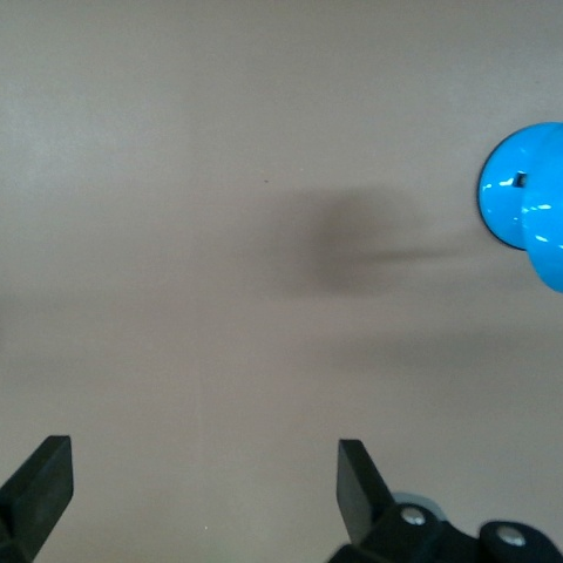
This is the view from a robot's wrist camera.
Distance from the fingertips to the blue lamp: 27.4 cm.
